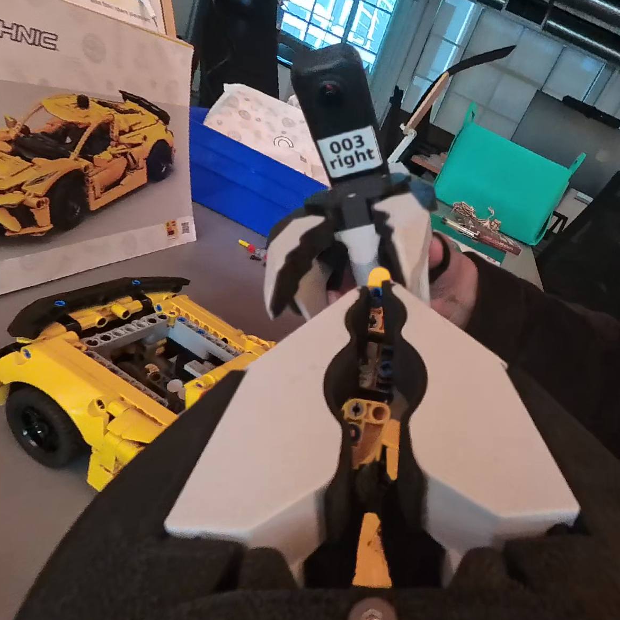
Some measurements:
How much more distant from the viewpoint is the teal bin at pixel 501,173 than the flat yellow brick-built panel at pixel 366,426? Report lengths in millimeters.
1162mm.

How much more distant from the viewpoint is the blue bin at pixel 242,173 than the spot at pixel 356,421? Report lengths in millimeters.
440mm.

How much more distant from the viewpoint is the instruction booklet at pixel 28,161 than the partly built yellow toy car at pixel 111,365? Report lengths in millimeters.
92mm.

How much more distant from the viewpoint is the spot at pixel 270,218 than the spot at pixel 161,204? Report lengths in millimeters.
120mm.

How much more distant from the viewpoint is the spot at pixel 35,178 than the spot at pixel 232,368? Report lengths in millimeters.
108mm.

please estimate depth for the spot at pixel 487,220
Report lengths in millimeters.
1274mm.

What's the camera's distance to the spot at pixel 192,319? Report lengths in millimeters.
301mm.

